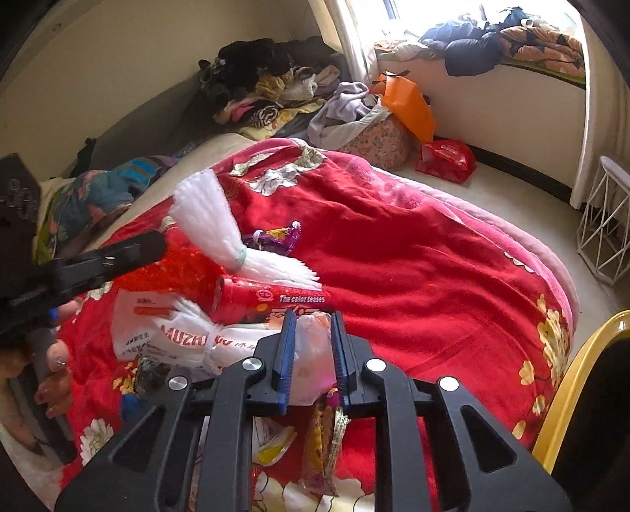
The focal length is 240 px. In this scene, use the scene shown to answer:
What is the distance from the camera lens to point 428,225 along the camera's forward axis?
0.219 metres

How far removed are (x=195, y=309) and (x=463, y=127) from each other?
5.187 feet

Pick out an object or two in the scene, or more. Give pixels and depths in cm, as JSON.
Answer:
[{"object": "yellow snack wrapper", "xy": [325, 441], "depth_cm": 10.9}]

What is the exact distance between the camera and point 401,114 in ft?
3.546

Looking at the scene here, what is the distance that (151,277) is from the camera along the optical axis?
0.431 ft

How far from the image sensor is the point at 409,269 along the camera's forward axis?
0.209 m

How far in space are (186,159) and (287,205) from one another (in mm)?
1322

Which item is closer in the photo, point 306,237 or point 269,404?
point 269,404

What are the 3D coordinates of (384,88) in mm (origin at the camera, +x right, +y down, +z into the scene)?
(408, -992, 1107)

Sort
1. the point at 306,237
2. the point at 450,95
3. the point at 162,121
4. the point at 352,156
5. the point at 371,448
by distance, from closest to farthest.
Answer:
the point at 371,448 → the point at 306,237 → the point at 352,156 → the point at 450,95 → the point at 162,121

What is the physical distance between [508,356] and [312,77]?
1729mm

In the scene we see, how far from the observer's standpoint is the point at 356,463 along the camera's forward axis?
10.8 centimetres

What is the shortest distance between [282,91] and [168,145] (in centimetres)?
105.1

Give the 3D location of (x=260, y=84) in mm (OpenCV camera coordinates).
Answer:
(-345, -1125, 1243)

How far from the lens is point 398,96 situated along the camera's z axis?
103.5 cm

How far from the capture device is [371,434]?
122 mm

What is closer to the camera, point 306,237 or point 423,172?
point 306,237

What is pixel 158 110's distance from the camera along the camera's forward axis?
56.90 inches
